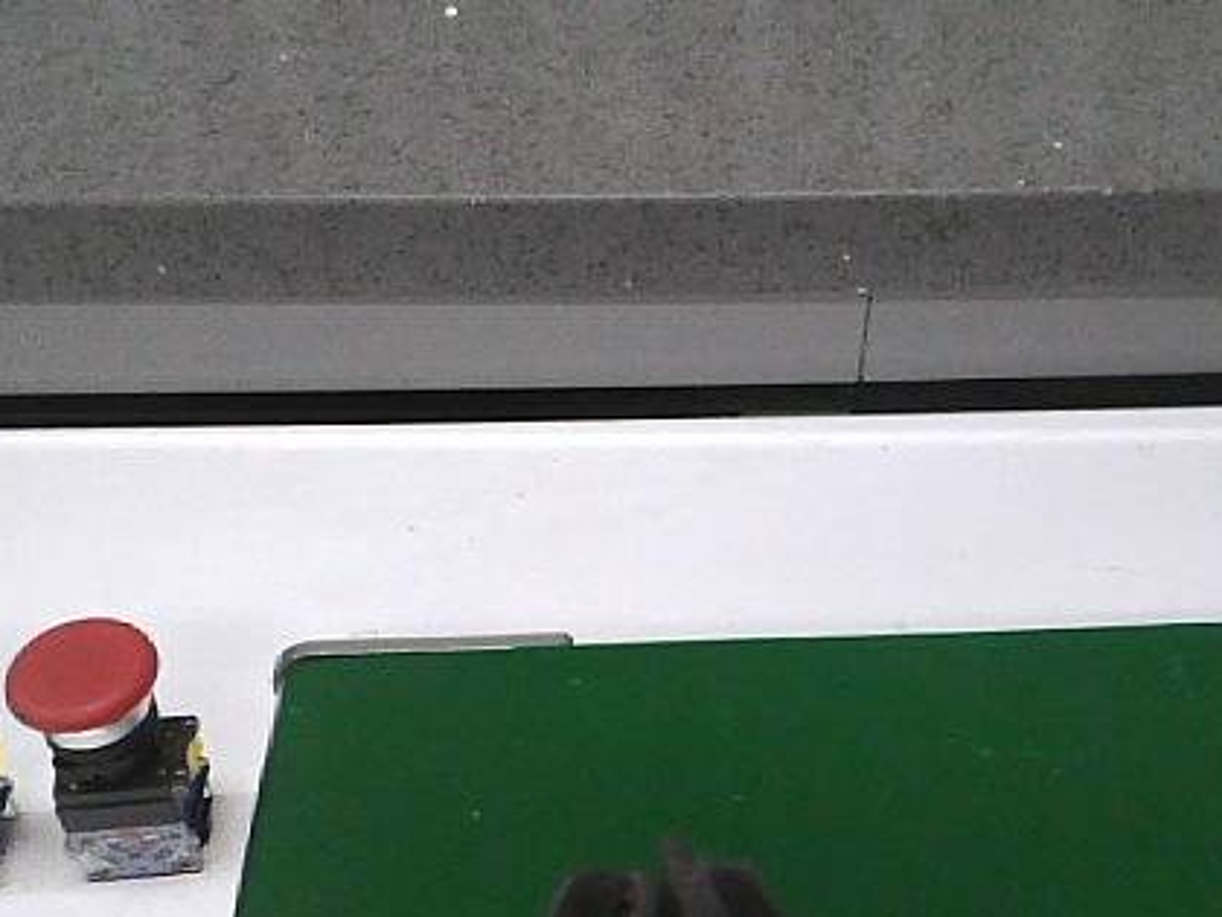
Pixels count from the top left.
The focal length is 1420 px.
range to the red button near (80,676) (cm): 37.2
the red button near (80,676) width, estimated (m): 0.038
